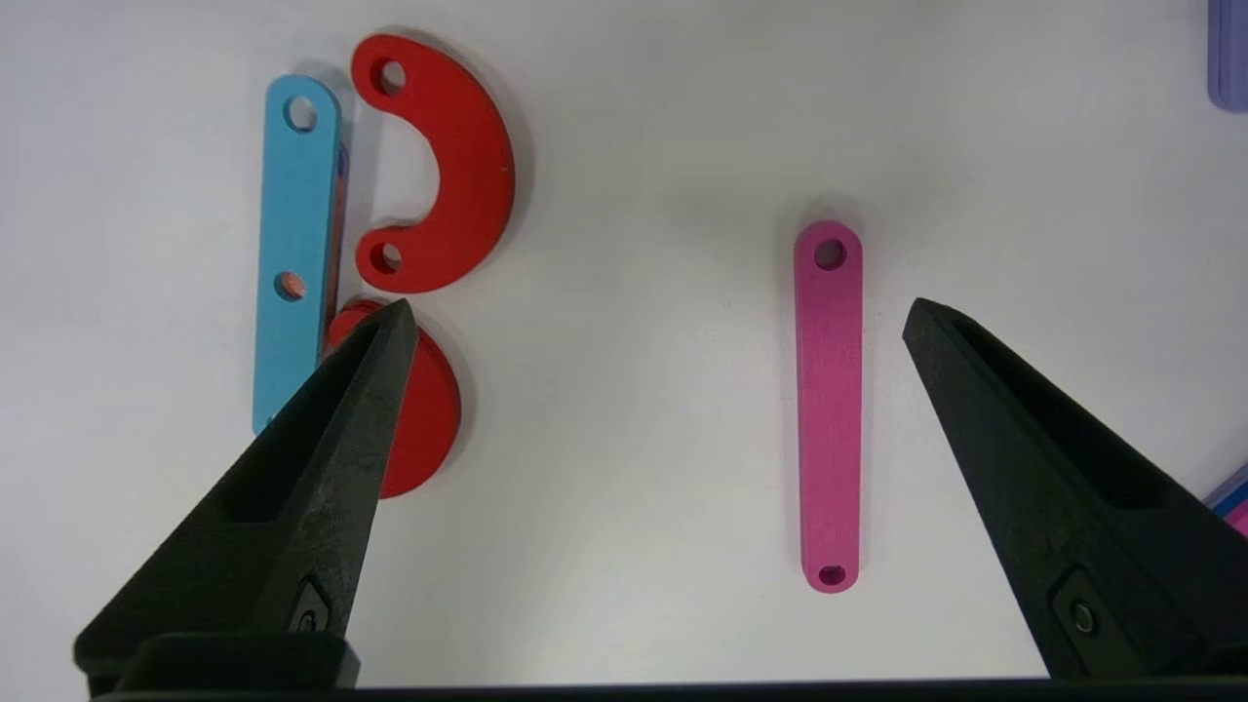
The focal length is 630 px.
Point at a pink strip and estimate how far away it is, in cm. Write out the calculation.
Location: (829, 405)
Edge pixels: (795, 406), (863, 406)
Span in the image = 863 - 795 = 68 px
True span: about 2.0 cm
Depth = focal length * true span / span in the image = 630 * 2.0 / 68 = 18.5 cm
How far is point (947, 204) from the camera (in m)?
0.174
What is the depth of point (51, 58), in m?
0.182
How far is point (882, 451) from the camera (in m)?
0.203
